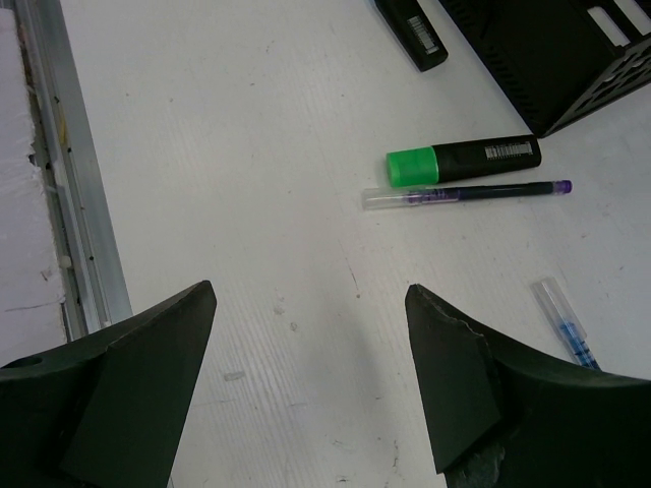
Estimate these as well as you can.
right or left: where does the green cap at (414, 167) have to go to get to the blue pen at (559, 312)?
right
Which way must the green highlighter at (444, 163) move, left or right in the image, to line up with the gripper?
left
To head to the green highlighter at (444, 163), should the blue pen at (559, 312) move down or up in the image?
up
